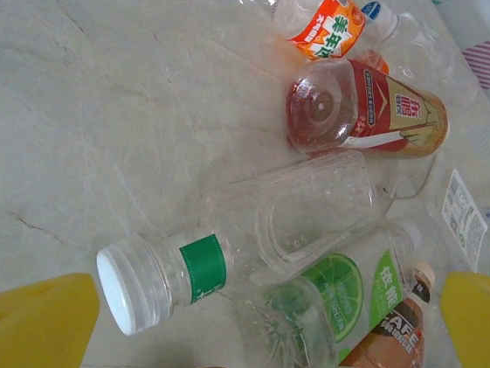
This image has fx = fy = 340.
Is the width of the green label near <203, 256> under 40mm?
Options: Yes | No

Yes

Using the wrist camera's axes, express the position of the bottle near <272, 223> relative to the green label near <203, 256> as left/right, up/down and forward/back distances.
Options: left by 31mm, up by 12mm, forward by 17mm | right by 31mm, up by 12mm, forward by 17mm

right by 31mm, up by 12mm, forward by 17mm

